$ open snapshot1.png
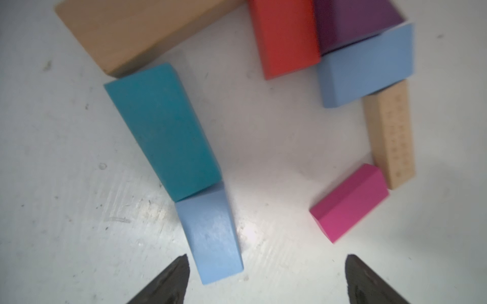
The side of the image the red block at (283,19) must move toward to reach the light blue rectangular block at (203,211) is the left.
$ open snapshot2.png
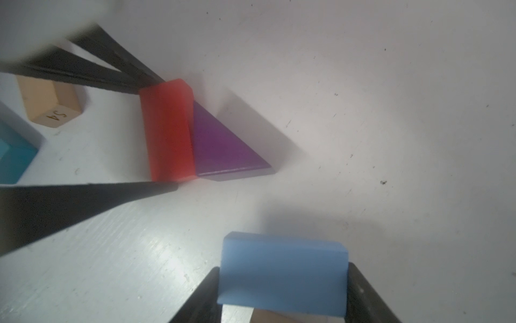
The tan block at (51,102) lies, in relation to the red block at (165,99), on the left side of it in the image.
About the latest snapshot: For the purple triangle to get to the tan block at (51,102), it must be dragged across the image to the left.
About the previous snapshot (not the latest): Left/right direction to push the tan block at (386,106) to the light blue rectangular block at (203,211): left.
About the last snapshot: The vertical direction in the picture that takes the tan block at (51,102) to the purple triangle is down.
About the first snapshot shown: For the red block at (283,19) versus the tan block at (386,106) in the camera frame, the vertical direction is up.
